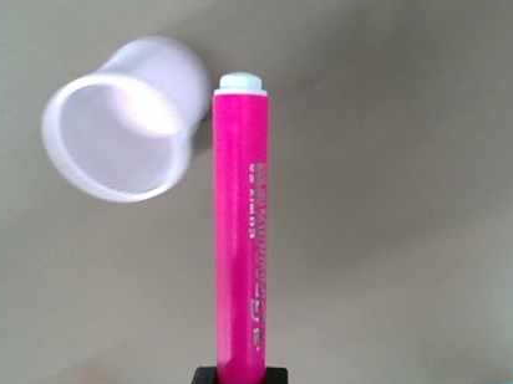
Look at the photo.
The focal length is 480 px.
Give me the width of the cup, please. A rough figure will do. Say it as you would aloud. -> Eighty-seven millimetres
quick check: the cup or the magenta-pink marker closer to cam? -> The magenta-pink marker
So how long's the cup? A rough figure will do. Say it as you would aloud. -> One hundred thirty millimetres
